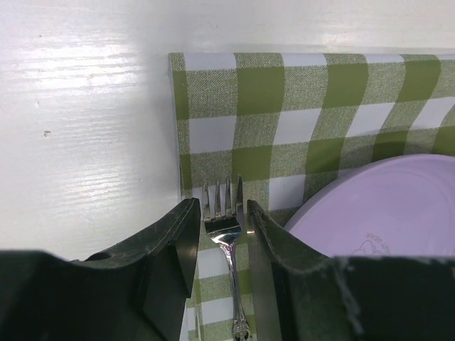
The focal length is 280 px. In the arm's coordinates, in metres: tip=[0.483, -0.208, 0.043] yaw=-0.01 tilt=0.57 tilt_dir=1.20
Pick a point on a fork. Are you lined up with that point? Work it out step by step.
Fork: at (223, 229)
Going straight down, the gripper lands at: (214, 185)
Offset right in the image: about 0.005 m
Offset up in the image: about -0.032 m
Image right, in the arm's axes = (cos(yaw), sin(yaw)) = (cos(-0.01), sin(-0.01)) = (1.000, -0.010)
Image up, in the arm's axes = (-sin(yaw), cos(yaw)) = (0.010, 1.000)
Move = offset right * image right + offset up * image up = 0.005 * (1.000, -0.010) + (-0.032) * (0.010, 1.000) = (0.005, -0.032) m
New position = tip + move = (0.483, -0.208) + (0.005, -0.032) = (0.488, -0.240) m
Length of the move = sqrt(0.005^2 + (-0.032)^2) = 0.032 m
Lined up (within 0.02 m)? 0.032 >= 0.02, so no
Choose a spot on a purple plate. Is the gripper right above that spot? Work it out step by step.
Purple plate: at (391, 207)
Going straight down, the gripper lands at: (214, 185)
Offset right in the image: about 0.132 m
Offset up in the image: about -0.030 m
Image right, in the arm's axes = (cos(yaw), sin(yaw)) = (cos(-0.01), sin(-0.01)) = (1.000, -0.010)
Image up, in the arm's axes = (-sin(yaw), cos(yaw)) = (0.010, 1.000)
Move = offset right * image right + offset up * image up = 0.132 * (1.000, -0.010) + (-0.030) * (0.010, 1.000) = (0.132, -0.031) m
New position = tip + move = (0.483, -0.208) + (0.132, -0.031) = (0.615, -0.239) m
Length of the move = sqrt(0.132^2 + (-0.031)^2) = 0.136 m
Lined up (within 0.02 m)? 0.136 >= 0.02, so no
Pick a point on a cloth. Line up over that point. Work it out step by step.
Cloth: at (288, 121)
Going straight down, the gripper lands at: (214, 185)
Offset right in the image: about 0.043 m
Offset up in the image: about 0.039 m
Image right, in the arm's axes = (cos(yaw), sin(yaw)) = (cos(-0.01), sin(-0.01)) = (1.000, -0.010)
Image up, in the arm's axes = (-sin(yaw), cos(yaw)) = (0.010, 1.000)
Move = offset right * image right + offset up * image up = 0.043 * (1.000, -0.010) + 0.039 * (0.010, 1.000) = (0.043, 0.039) m
New position = tip + move = (0.483, -0.208) + (0.043, 0.039) = (0.526, -0.169) m
Length of the move = sqrt(0.043^2 + 0.039^2) = 0.058 m
Lined up before the move (within 0.02 m)? 0.058 >= 0.02, so no
